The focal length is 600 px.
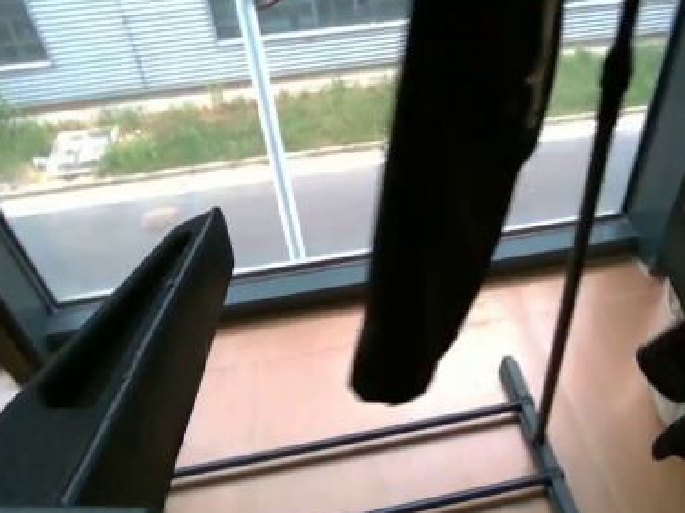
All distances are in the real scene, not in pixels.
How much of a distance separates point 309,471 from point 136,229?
2.154 ft

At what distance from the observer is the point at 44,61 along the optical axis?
109.2cm

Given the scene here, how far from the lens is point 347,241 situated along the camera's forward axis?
147.9cm

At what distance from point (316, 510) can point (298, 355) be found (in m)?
0.362

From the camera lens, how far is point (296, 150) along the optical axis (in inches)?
50.08

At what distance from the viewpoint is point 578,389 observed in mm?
1218

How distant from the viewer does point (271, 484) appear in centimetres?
114.2

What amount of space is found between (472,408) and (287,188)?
0.618 meters

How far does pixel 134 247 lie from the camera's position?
1.426 m

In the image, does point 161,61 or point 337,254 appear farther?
point 337,254

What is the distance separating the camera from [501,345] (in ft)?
4.333

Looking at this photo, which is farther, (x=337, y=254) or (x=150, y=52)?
(x=337, y=254)

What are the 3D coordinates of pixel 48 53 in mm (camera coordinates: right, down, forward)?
(-507, -353, 1088)

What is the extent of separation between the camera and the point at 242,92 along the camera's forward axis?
1.157 m

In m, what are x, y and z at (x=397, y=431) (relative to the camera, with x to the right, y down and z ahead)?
(0.110, 0.345, 1.173)

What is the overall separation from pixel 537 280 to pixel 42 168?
3.702 ft

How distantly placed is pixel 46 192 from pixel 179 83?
398mm

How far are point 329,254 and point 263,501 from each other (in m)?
0.604

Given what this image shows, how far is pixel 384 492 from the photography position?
110.6cm

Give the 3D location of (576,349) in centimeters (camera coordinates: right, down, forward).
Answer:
(52.8, 21.0, 129.9)
